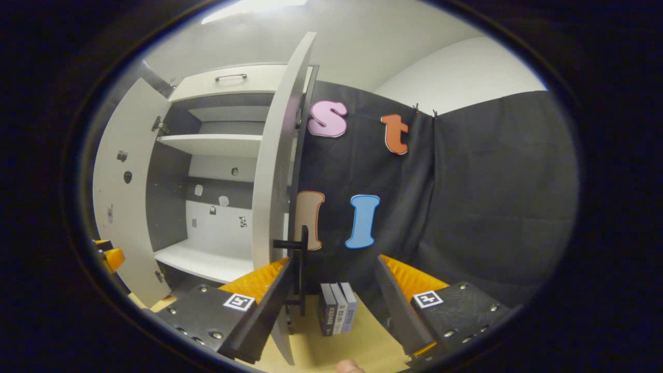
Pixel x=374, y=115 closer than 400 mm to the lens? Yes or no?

No

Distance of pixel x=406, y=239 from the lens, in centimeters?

82.9 cm

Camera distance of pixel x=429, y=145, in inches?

32.8 in

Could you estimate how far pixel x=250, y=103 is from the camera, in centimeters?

41.7 cm

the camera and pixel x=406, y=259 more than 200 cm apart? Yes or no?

No

